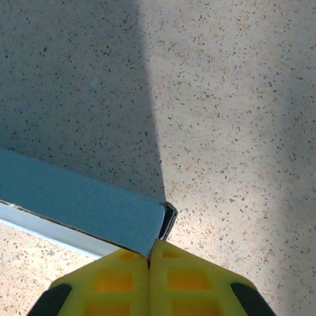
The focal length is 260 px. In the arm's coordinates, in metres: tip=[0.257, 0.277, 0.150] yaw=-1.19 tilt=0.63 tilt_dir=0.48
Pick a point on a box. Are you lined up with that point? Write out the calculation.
Box: at (53, 191)
Spot straight below the gripper: (159, 224)
Error right in the picture ≈ -0.044 m
Error up in the picture ≈ 0.024 m
Picture right, in the arm's axes = (cos(yaw), sin(yaw)) = (cos(-1.19), sin(-1.19)) = (0.372, -0.928)
Picture up, in the arm's axes = (-sin(yaw), cos(yaw)) = (0.928, 0.372)
Move = error right × picture right + error up × picture up = -0.044 × (0.372, -0.928) + 0.024 × (0.928, 0.372) = (0.006, 0.050) m
Goal = tip + move = (0.257, 0.277) + (0.006, 0.050) = (0.263, 0.327) m
Distance to move = √(0.006² + 0.050²) = 0.050 m
Lined up (within 0.02 m)? 0.050 ≥ 0.02, so no
